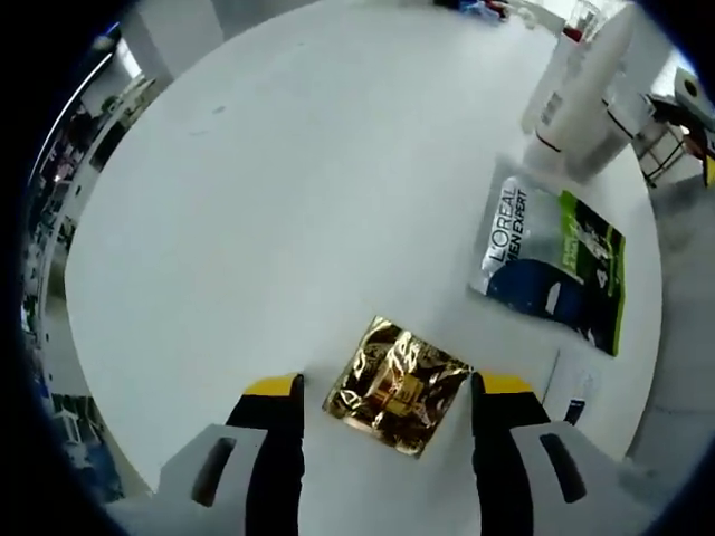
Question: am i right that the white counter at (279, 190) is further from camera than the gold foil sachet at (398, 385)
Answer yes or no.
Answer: yes

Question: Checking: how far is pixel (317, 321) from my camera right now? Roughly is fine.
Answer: approximately 13 cm

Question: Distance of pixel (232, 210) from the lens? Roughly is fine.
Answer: approximately 15 cm

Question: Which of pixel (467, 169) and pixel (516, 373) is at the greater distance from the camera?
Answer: pixel (467, 169)

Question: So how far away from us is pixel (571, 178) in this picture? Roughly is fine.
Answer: approximately 16 cm

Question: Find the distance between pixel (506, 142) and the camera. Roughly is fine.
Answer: approximately 16 cm

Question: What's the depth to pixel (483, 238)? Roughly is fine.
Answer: approximately 14 cm

